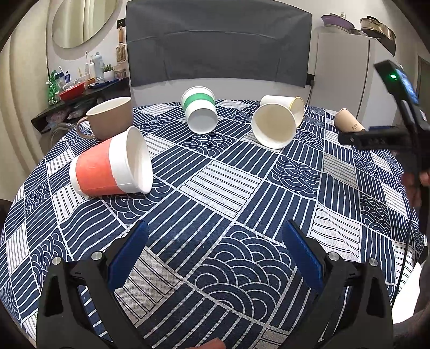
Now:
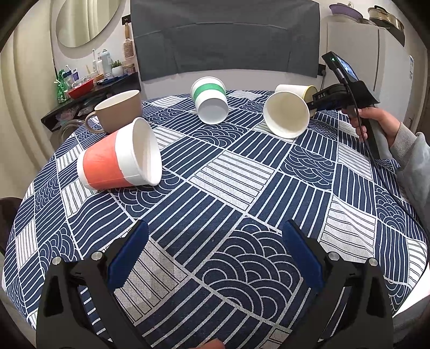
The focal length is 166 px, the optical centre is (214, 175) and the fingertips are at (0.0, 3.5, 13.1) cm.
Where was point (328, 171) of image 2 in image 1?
[313, 180]
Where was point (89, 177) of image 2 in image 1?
[82, 183]
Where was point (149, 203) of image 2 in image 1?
[141, 210]
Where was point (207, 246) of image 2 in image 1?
[198, 252]
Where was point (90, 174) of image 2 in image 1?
[82, 180]
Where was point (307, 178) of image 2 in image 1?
[293, 187]
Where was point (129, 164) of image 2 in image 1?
[122, 172]
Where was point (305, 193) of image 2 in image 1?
[291, 202]
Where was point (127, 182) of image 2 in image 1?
[119, 190]
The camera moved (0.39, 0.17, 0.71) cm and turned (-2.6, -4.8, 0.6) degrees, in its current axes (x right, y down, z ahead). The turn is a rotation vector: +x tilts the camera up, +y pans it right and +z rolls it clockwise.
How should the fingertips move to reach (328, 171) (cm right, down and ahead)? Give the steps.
Match in image 1: (313, 180)
Lens distortion: too large to triangulate
Depth ≈ 18.4 cm
Right of the camera ≈ 15.2 cm
Down from the camera ≈ -0.4 cm
Offset = (right, down, depth) - fingertips = (15.2, -0.4, 18.4) - (0.0, 3.5, 13.1) = (15.2, -3.9, 5.3) cm
If I closed now, would that point be between the fingertips? no
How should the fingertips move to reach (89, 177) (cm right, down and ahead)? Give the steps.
Match in image 1: (82, 183)
Lens distortion: too large to triangulate
Depth ≈ 14.5 cm
Right of the camera ≈ -13.7 cm
Down from the camera ≈ 0.3 cm
Offset = (right, down, depth) - fingertips = (-13.7, 0.3, 14.5) - (0.0, 3.5, 13.1) = (-13.7, -3.2, 1.4) cm
If I closed now, would that point be between the fingertips? no
